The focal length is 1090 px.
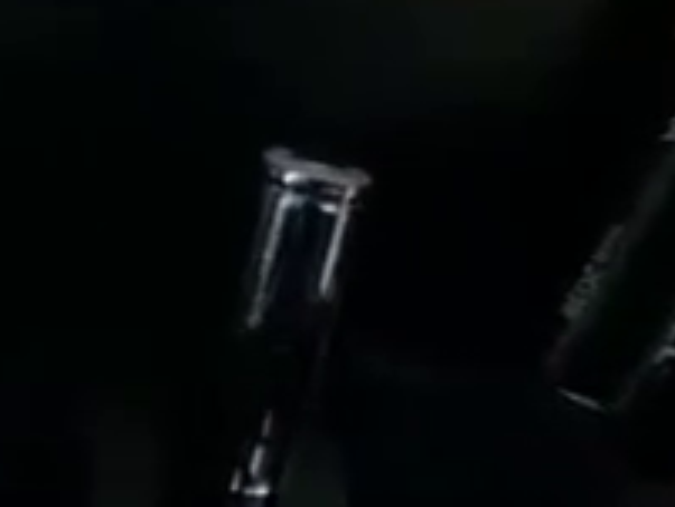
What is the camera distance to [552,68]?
0.111m

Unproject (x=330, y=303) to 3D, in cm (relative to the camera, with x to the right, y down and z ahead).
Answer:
(-0.1, 0.5, 10.6)

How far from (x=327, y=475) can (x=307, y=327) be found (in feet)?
0.065

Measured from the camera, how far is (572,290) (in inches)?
4.13

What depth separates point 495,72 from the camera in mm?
110

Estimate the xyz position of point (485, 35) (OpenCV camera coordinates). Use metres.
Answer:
(0.014, -0.021, 0.109)

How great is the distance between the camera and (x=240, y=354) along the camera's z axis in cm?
10.6

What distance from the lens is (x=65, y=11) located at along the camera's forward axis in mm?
98

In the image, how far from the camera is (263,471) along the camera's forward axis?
108 mm

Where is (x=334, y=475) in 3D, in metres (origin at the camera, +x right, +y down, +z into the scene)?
(-0.001, 0.023, 0.117)

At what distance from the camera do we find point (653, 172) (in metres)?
0.103

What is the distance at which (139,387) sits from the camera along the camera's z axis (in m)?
0.111

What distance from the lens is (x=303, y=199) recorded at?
0.104 meters
